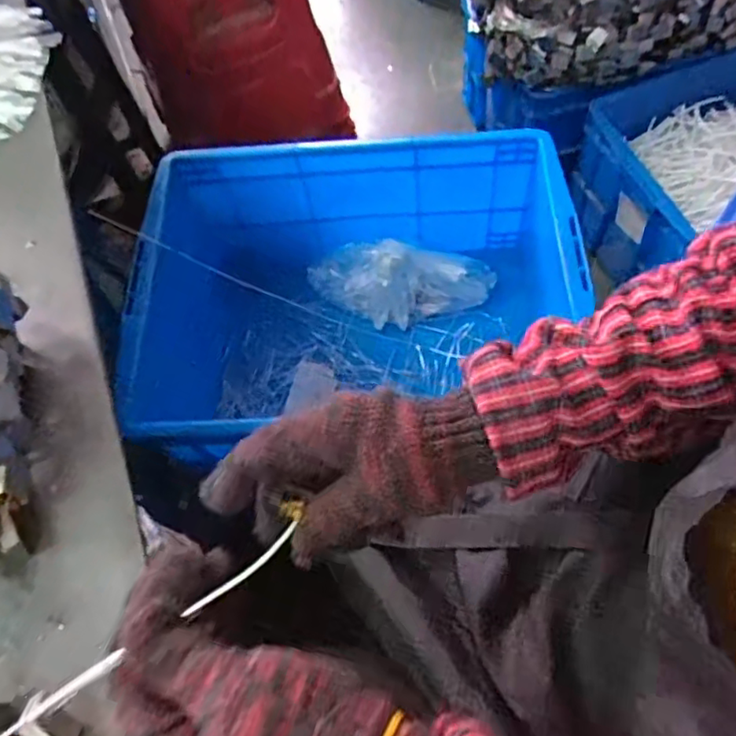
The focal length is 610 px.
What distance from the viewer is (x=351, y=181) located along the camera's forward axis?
0.89m

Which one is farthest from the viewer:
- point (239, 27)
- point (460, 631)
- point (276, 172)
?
point (239, 27)

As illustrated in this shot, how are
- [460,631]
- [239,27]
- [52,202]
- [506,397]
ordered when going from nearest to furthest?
[506,397]
[460,631]
[52,202]
[239,27]

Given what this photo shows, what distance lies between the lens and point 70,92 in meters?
1.23

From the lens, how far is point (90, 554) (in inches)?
17.25

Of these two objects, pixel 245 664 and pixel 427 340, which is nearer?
pixel 245 664

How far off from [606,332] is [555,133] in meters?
1.08

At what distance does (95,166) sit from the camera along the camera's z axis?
1345 mm

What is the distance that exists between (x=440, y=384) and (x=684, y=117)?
84.2cm

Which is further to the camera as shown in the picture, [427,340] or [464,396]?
[427,340]

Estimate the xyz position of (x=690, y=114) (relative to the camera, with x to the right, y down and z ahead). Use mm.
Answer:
(683, -536, 1220)

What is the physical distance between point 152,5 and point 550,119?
2.650 feet

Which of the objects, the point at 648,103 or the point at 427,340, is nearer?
the point at 427,340

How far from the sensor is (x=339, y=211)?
94.8cm

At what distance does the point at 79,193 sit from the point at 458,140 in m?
0.94

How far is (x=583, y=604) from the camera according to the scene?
40.5 cm

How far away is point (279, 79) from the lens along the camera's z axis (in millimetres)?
1234

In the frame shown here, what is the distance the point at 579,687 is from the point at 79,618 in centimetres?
33.0

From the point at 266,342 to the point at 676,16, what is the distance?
1.04 m

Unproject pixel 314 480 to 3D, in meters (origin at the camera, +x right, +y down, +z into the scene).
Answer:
(-0.028, 0.061, 0.338)

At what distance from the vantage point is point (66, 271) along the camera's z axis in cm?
54.5

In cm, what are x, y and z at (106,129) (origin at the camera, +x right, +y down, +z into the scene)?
(-56.6, -52.0, 133.2)

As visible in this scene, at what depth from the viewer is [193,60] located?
1.23 m
